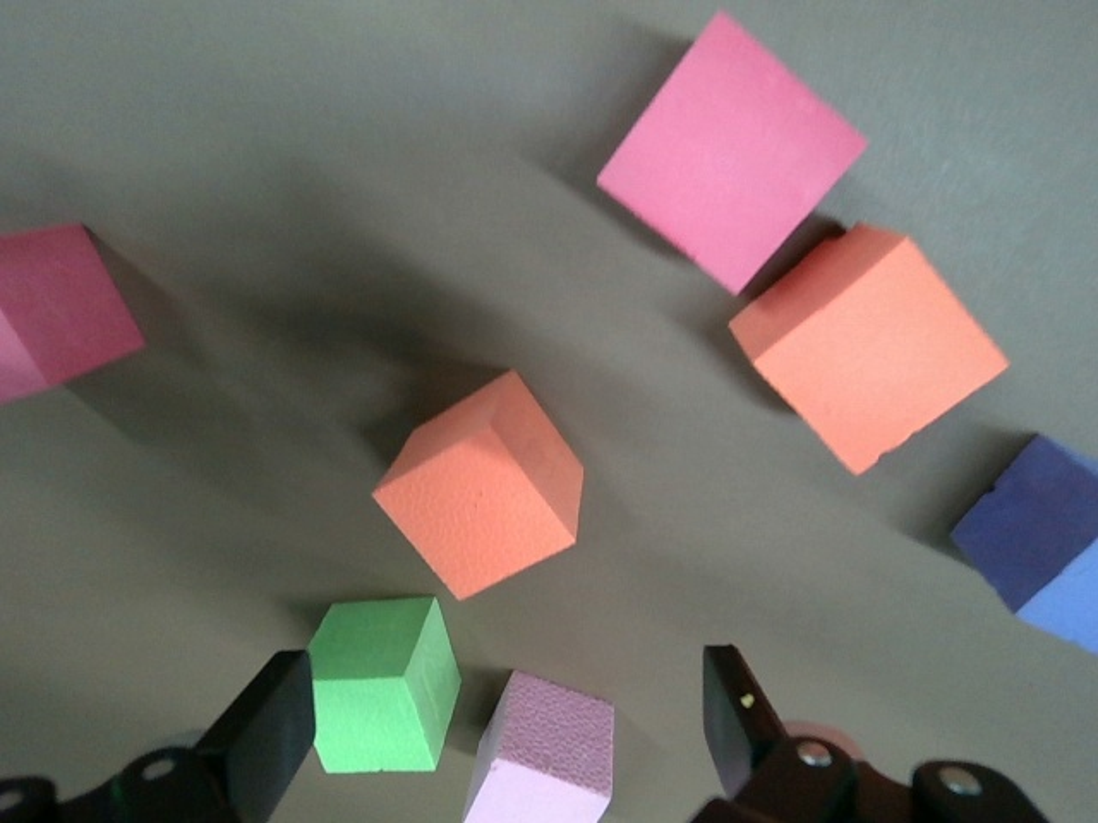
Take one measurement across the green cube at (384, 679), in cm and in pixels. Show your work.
True size: about 8.1 cm
Edge pixels: (380, 601), (390, 771)
Apparent size = sqrt((390 - 380)^2 + (771 - 601)^2) = 170 px
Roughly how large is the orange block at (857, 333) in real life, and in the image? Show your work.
True size: about 7.5 cm
Edge pixels: (802, 264), (928, 422)
Apparent size = sqrt((928 - 802)^2 + (422 - 264)^2) = 202 px
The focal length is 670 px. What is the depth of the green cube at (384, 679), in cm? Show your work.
Depth = focal length * true size / apparent size = 670 * 8.1 / 170 = 31.9 cm
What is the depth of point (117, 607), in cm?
37.6
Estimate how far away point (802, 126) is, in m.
0.197
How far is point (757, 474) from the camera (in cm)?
30.6
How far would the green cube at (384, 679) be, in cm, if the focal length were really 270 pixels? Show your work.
Depth = focal length * true size / apparent size = 270 * 8.1 / 170 = 12.9 cm
